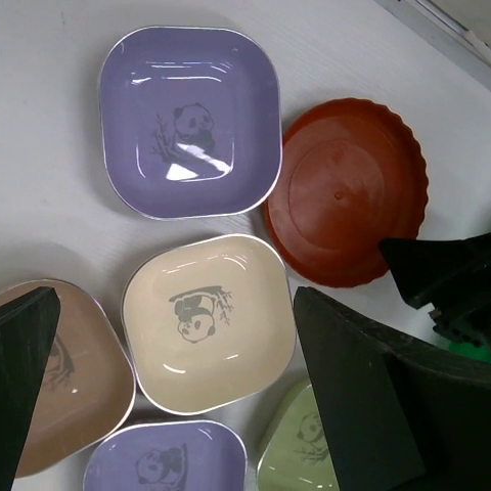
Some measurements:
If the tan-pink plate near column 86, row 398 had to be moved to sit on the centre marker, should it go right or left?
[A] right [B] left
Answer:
[A] right
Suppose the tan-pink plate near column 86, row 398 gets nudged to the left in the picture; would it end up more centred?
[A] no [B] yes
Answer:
[A] no
